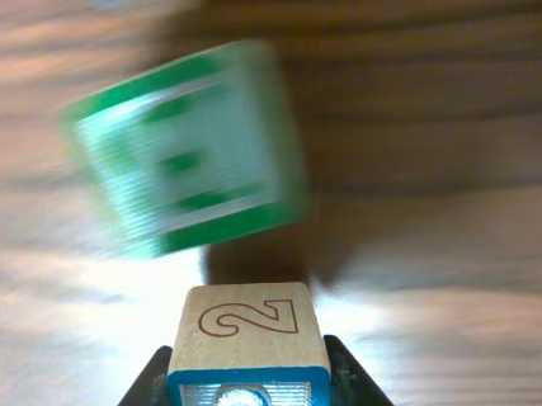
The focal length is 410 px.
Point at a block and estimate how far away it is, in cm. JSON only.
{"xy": [248, 369], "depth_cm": 7.5}
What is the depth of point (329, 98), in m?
0.088
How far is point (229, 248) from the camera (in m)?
0.105
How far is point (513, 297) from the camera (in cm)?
10.1
